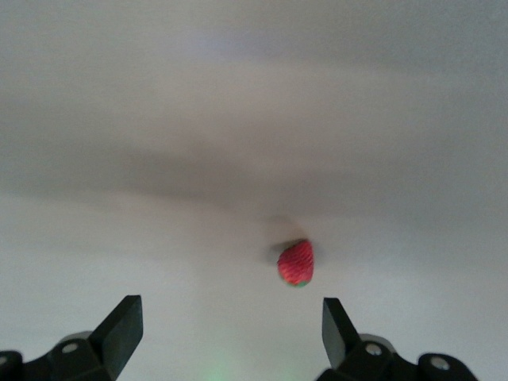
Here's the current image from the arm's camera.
The strawberry measures 3.0 cm across.
The distance from the camera to the strawberry is 25.0 cm.
